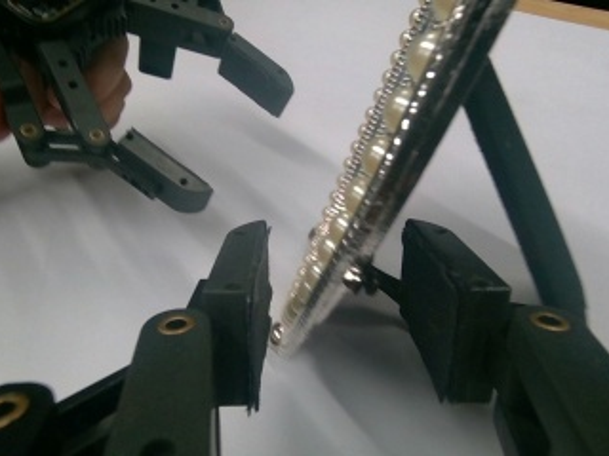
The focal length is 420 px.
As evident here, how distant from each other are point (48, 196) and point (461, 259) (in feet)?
0.851

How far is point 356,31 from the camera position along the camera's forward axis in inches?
15.36

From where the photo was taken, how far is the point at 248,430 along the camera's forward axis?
0.147 metres

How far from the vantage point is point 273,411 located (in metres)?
0.151

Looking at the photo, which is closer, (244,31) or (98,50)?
(98,50)

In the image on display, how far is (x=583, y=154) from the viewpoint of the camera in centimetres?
23.6

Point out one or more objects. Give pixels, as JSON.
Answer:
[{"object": "dark back leg", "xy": [522, 190]}]

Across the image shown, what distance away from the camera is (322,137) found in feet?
0.894

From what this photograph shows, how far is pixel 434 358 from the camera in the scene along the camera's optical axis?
0.082m

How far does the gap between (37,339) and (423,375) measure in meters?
0.166

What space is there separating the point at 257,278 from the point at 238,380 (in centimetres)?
1.9

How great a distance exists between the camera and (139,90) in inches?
13.74

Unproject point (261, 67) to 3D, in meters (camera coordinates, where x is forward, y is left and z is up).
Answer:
(0.209, 0.022, 0.082)

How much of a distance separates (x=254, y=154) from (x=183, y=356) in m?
0.217

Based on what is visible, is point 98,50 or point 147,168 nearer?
point 147,168

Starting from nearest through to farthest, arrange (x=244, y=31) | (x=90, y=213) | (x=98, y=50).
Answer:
(x=98, y=50) → (x=90, y=213) → (x=244, y=31)

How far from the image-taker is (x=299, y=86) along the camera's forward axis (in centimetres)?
32.4

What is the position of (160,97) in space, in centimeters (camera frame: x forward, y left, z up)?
(33.6, 11.7, 10.7)
